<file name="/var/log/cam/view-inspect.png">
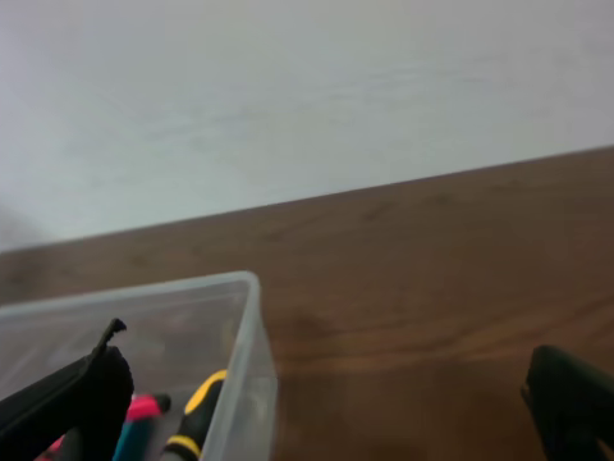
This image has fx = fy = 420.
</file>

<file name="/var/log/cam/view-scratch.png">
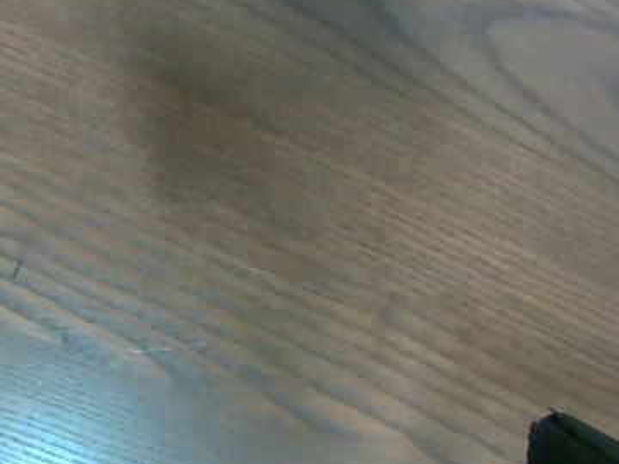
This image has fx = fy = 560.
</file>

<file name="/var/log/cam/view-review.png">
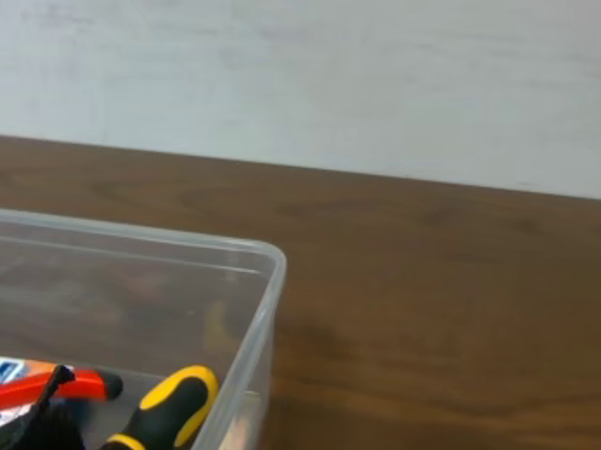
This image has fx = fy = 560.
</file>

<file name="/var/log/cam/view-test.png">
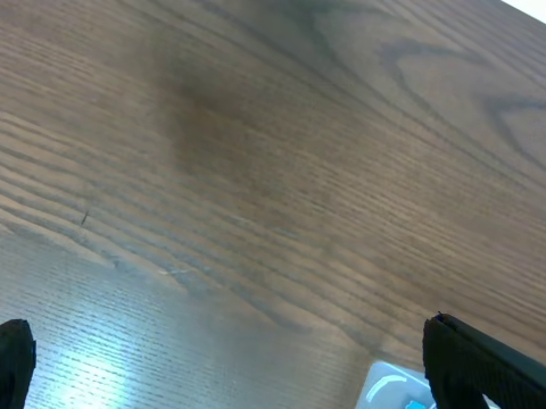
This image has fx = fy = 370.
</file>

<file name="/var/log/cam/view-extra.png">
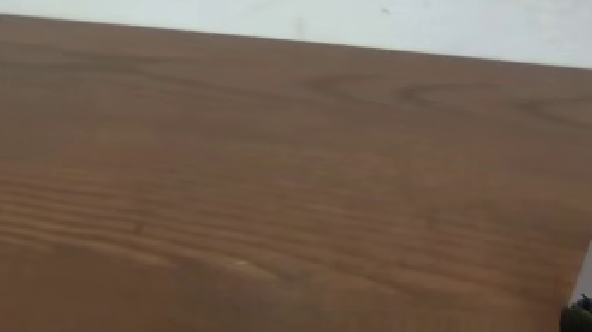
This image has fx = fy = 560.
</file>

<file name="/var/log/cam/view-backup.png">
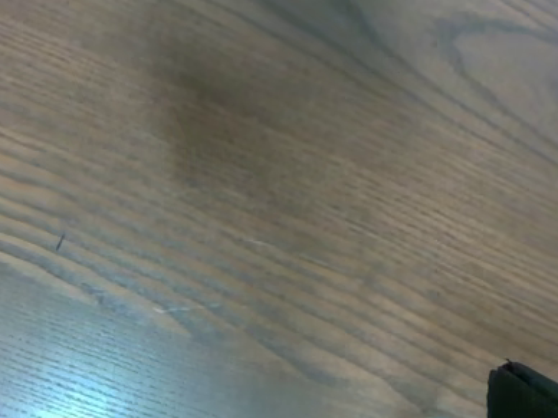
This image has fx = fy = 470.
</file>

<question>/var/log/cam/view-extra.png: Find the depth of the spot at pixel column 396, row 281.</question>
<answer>0.335m.</answer>
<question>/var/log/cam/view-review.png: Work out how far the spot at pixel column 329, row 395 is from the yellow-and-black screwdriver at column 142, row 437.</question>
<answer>0.111m.</answer>
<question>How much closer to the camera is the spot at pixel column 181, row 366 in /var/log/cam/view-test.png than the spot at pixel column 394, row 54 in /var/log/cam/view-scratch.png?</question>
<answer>0.049m.</answer>
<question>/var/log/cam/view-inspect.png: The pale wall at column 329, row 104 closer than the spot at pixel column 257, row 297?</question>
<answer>No.</answer>
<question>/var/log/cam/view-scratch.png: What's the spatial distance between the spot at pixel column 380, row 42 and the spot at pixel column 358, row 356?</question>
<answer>0.178m.</answer>
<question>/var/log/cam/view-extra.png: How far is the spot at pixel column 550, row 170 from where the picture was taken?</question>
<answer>0.442m.</answer>
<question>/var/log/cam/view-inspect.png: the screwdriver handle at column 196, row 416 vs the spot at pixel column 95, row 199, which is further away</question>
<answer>The spot at pixel column 95, row 199.</answer>
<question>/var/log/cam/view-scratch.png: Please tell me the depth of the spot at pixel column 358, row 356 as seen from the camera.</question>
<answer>0.309m.</answer>
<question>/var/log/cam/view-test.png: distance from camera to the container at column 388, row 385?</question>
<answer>0.323m.</answer>
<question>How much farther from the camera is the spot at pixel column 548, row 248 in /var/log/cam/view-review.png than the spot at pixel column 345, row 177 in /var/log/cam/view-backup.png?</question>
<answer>0.169m.</answer>
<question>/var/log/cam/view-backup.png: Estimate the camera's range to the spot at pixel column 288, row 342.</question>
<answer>0.297m.</answer>
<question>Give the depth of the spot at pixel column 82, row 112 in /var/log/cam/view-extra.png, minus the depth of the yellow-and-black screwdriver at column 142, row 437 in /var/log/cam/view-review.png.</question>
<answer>0.198m.</answer>
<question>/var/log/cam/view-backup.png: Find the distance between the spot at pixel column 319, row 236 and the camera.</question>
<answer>0.307m.</answer>
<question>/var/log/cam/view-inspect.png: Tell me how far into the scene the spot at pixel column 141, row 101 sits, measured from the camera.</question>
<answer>0.585m.</answer>
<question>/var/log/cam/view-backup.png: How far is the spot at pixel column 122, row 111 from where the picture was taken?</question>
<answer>0.286m.</answer>
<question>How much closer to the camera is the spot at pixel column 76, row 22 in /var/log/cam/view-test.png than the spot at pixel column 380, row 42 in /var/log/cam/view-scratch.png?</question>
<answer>0.056m.</answer>
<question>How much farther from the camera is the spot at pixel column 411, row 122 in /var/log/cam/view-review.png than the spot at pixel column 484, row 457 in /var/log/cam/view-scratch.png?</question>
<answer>0.258m.</answer>
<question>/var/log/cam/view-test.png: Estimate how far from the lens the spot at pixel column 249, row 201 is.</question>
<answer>0.300m.</answer>
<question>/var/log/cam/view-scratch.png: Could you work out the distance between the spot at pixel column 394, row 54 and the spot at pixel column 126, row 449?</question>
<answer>0.261m.</answer>
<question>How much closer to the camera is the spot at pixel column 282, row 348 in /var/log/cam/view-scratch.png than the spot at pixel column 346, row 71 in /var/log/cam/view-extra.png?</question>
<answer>0.265m.</answer>
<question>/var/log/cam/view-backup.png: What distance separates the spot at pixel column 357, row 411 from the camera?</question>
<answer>0.303m.</answer>
